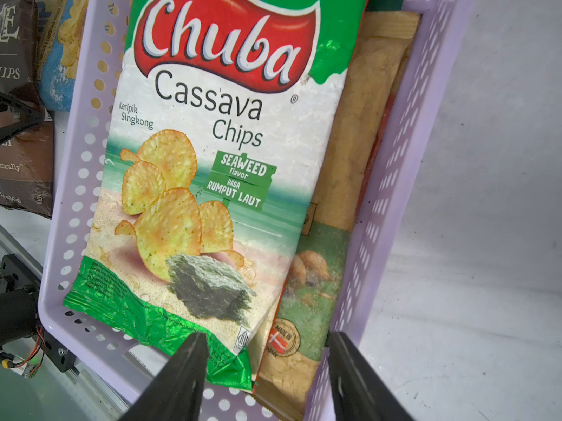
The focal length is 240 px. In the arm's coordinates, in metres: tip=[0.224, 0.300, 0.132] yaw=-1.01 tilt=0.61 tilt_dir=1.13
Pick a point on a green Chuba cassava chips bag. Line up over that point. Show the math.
Green Chuba cassava chips bag: at (232, 79)
Spot straight below the gripper: (305, 293)
Gap right in the image ≈ -0.043 m
Gap up in the image ≈ 0.133 m
Image right, in the arm's axes = (cos(yaw), sin(yaw)) = (cos(-1.01), sin(-1.01)) = (0.532, -0.847)
Image up, in the arm's axes = (-sin(yaw), cos(yaw)) = (0.847, 0.532)
Move = gap right × image right + gap up × image up = -0.043 × (0.532, -0.847) + 0.133 × (0.847, 0.532) = (0.090, 0.107) m
New position = tip + move = (0.224, 0.300) + (0.090, 0.107) = (0.314, 0.407) m
Length of the move = √(0.090² + 0.107²) = 0.140 m
Lined up already (within 0.02 m)? 0.140 ≥ 0.02, so no
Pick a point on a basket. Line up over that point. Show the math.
Basket: at (97, 342)
Spot straight below the gripper: (305, 293)
Gap right in the image ≈ -0.172 m
Gap up in the image ≈ -0.050 m
Image right, in the arm's axes = (cos(yaw), sin(yaw)) = (cos(-1.01), sin(-1.01)) = (0.532, -0.847)
Image up, in the arm's axes = (-sin(yaw), cos(yaw)) = (0.847, 0.532)
Move = gap right × image right + gap up × image up = -0.172 × (0.532, -0.847) + (-0.050) × (0.847, 0.532) = (-0.134, 0.119) m
New position = tip + move = (0.224, 0.300) + (-0.134, 0.119) = (0.090, 0.419) m
Length of the move = √((-0.134)² + 0.119²) = 0.179 m
Lined up already (within 0.02 m)? 0.179 ≥ 0.02, so no
